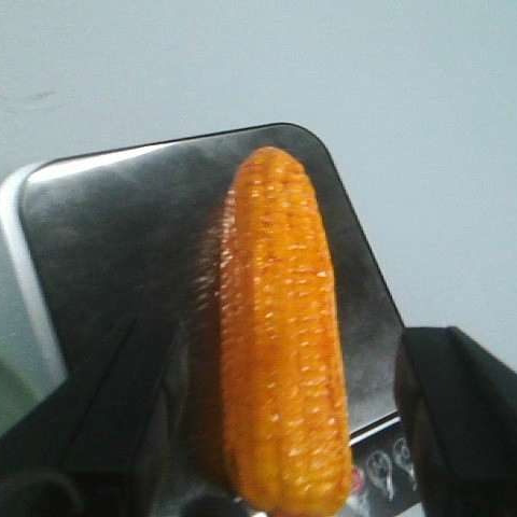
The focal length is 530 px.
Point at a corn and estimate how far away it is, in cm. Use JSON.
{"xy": [285, 431], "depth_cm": 16.2}
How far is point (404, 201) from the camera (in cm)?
31.2
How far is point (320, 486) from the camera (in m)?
0.160
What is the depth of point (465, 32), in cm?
38.8
